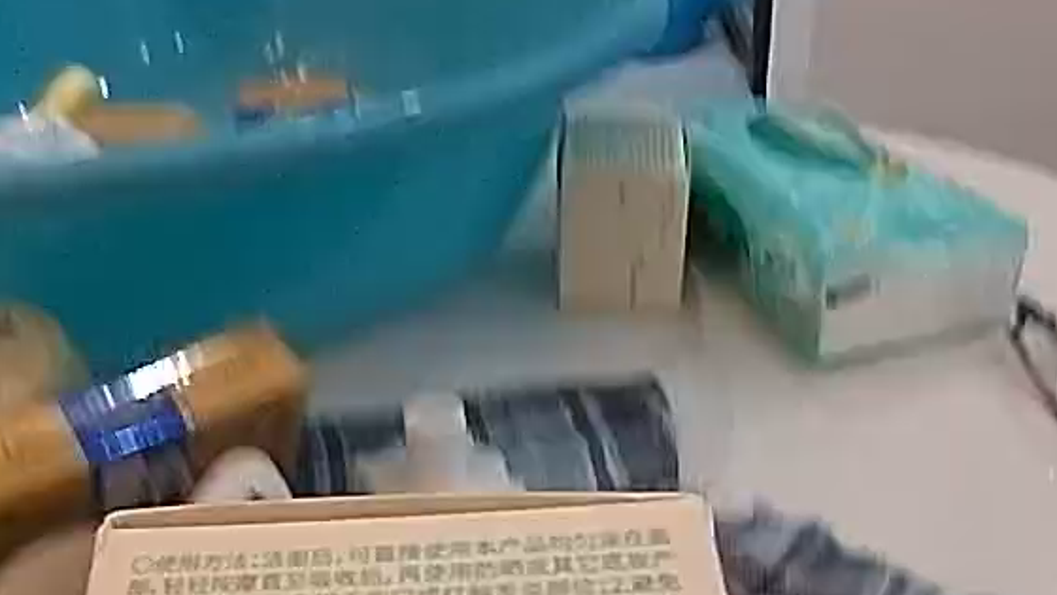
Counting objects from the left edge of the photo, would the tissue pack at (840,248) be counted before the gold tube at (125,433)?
no
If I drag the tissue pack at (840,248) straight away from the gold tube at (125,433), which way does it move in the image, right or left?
right
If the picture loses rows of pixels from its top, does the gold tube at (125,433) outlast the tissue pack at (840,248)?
yes
